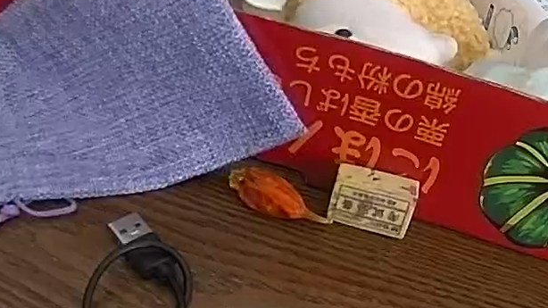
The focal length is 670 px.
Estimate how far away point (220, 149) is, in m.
0.26
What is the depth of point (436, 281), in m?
0.23
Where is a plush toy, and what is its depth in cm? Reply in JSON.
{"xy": [386, 12], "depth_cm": 25.6}
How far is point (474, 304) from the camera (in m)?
0.23
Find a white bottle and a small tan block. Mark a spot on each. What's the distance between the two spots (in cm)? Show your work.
White bottle: pixel (528, 7), depth ~ 28.9 cm
Small tan block: pixel (372, 201), depth ~ 24.2 cm
Offset across the image ~ 12.9 cm
Depth offset = 28.9 - 24.2 = 4.7 cm
Total distance = sqrt(offset across the image**2 + depth offset**2) = sqrt(12.9**2 + 4.7**2) = 13.7 cm
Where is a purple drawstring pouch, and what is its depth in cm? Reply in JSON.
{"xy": [100, 79], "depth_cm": 25.9}
